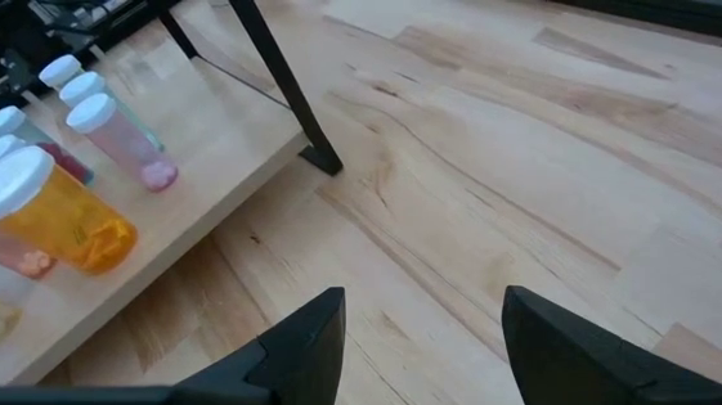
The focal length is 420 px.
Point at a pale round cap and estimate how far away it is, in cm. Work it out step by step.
Location: (86, 85)
Endpoints: (62, 99), (102, 77)
Size in the image = √((102 − 62)² + (99 − 77)²) = 46 px
True size ≈ 2.7 cm
Depth = focal length × true size / size in the image = 420 × 2.7 / 46 = 24.7 cm
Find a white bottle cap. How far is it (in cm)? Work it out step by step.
Location: (92, 113)
Endpoints: (75, 129), (107, 97)
Size in the image = √((107 − 75)² + (129 − 97)²) = 45 px
True size ≈ 2.6 cm
Depth = focal length × true size / size in the image = 420 × 2.6 / 45 = 24.3 cm
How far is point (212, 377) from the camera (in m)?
0.06
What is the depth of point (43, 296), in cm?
25.4
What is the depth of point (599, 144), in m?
0.24
